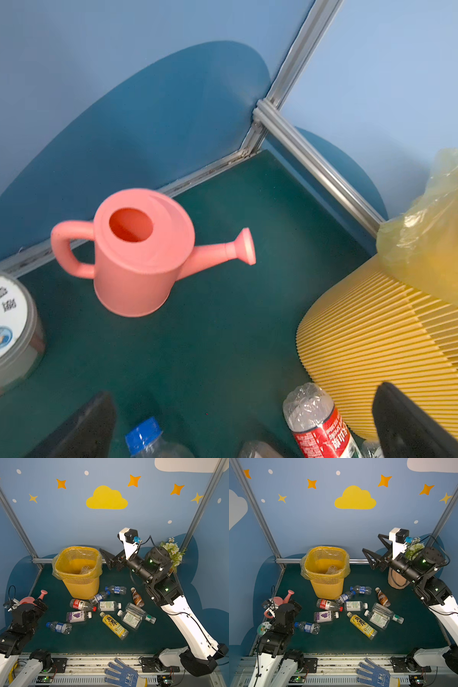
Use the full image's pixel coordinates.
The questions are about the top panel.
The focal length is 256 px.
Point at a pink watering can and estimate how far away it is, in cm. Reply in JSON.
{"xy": [136, 254], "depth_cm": 23.0}
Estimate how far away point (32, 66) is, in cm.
20.8
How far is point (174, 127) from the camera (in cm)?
38.7
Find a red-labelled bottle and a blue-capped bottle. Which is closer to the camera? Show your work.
Red-labelled bottle: pixel (316, 424), depth ≈ 28.7 cm
Blue-capped bottle: pixel (143, 438), depth ≈ 23.5 cm
Depths: 23.5 < 28.7
Closer to the camera: blue-capped bottle
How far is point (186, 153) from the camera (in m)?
0.459
